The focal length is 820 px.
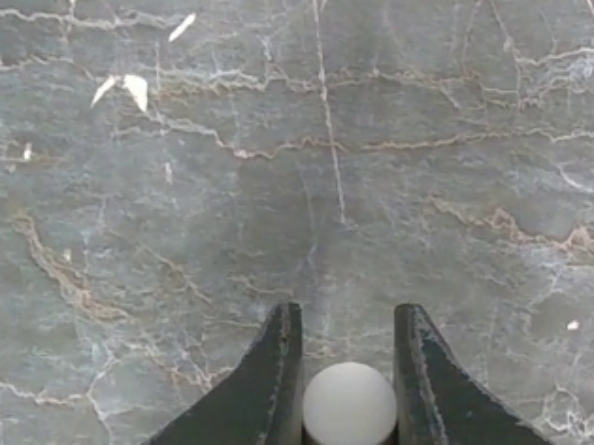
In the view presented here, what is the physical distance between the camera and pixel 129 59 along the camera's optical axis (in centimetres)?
18.1

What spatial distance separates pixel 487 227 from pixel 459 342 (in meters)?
0.029

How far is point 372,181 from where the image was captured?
0.637 feet

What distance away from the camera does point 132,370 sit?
180 mm

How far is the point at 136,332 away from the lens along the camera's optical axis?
0.180 metres

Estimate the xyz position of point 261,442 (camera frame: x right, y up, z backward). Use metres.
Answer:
(-0.004, -0.023, -0.086)

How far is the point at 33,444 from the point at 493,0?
14.9 centimetres

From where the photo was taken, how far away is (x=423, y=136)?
197mm

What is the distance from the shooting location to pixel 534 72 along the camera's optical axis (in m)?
0.205

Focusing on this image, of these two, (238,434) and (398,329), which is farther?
(398,329)

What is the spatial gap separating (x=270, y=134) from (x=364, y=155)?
0.023 metres

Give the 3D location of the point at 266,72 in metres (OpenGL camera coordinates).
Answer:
(-0.006, 0.034, -0.188)

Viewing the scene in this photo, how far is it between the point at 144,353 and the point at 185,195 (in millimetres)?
36

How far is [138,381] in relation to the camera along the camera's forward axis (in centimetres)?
18.0

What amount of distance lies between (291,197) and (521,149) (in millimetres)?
61

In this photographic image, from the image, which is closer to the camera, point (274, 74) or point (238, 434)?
point (238, 434)

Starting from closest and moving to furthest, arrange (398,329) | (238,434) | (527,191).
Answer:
(238,434)
(398,329)
(527,191)

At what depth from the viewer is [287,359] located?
0.368ft

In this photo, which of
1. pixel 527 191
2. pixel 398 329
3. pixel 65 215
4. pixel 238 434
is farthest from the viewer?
pixel 527 191

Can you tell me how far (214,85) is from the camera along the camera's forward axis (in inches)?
7.31

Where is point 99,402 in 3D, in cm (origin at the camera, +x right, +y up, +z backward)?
(-4.2, -3.9, -17.8)

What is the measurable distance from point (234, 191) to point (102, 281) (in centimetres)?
3.5

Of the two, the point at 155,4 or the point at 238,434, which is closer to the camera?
the point at 238,434
